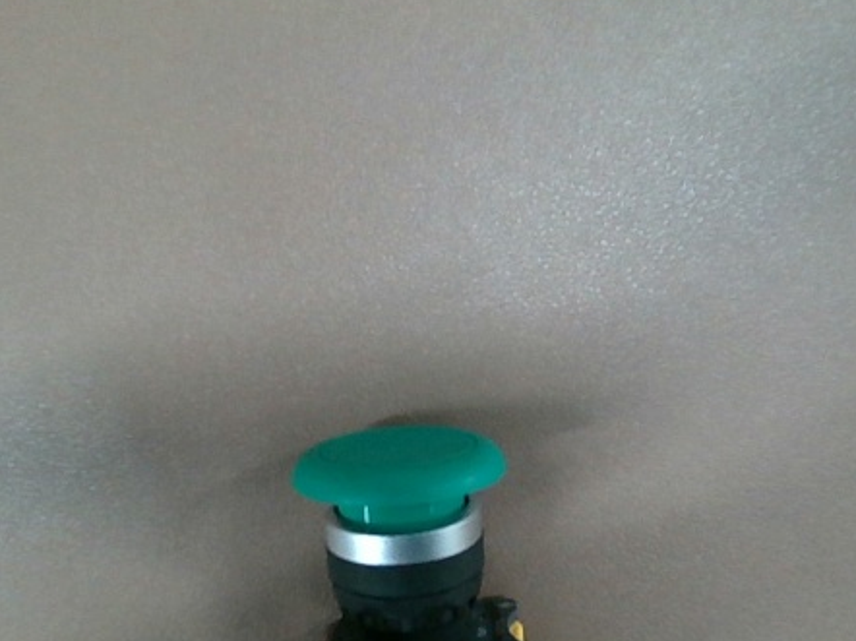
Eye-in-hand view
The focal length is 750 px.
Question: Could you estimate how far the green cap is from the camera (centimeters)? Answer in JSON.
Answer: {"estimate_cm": 12.9}

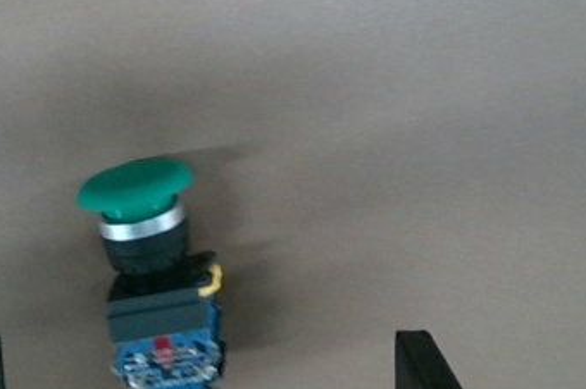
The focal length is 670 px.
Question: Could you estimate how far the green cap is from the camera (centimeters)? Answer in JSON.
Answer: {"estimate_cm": 22.4}

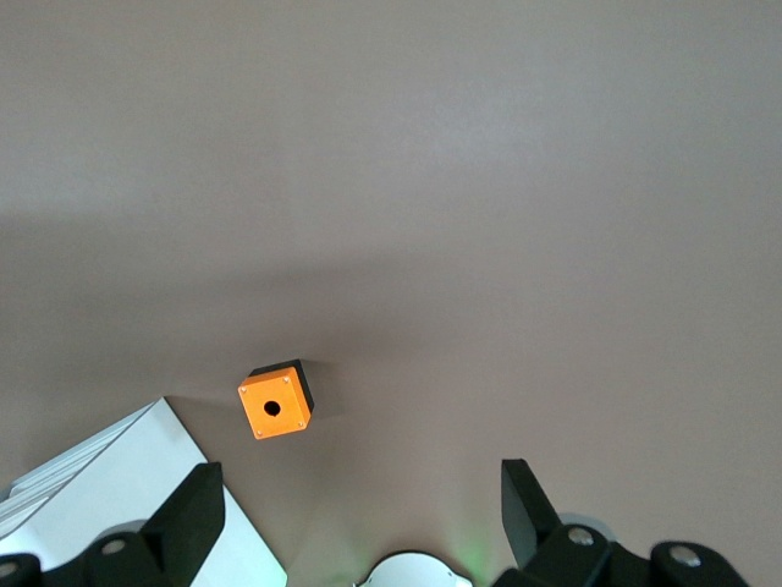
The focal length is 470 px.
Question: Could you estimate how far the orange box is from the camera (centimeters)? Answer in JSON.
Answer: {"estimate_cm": 61.4}

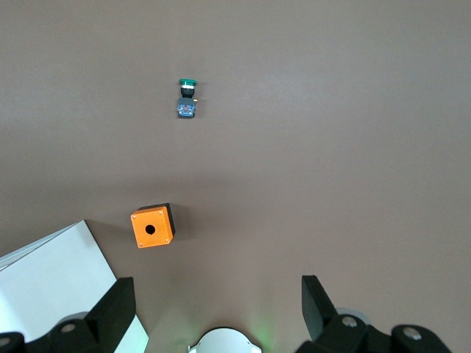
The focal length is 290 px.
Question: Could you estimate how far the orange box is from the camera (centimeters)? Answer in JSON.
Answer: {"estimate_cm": 61.3}

